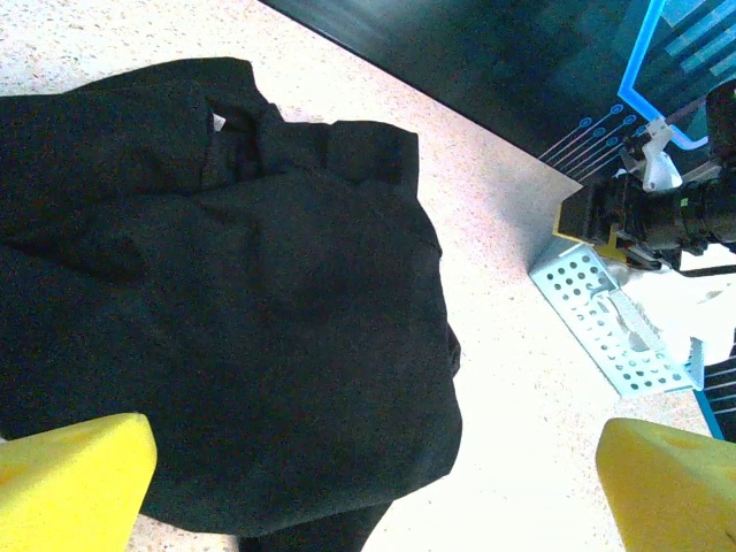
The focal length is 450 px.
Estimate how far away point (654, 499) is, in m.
0.07
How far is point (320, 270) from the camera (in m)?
0.24
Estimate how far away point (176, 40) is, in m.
0.37
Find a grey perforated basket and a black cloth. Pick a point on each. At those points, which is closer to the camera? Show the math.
Grey perforated basket: pixel (570, 275), depth ≈ 50.1 cm
Black cloth: pixel (231, 284), depth ≈ 21.0 cm
Depths: 21.0 < 50.1
Answer: black cloth
